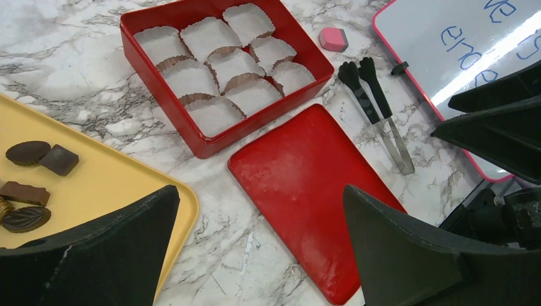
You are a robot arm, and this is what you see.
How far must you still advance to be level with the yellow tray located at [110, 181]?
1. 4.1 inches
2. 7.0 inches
1
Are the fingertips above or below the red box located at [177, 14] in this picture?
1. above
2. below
2
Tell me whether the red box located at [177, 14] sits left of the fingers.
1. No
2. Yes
2
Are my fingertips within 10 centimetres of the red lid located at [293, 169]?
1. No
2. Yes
1
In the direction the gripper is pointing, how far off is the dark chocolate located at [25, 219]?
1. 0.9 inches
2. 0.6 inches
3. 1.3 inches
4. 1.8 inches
4
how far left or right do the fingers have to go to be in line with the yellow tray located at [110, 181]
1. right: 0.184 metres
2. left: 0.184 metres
2
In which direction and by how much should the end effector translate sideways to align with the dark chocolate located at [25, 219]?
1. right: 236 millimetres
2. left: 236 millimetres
2
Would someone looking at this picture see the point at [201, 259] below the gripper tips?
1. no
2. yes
2
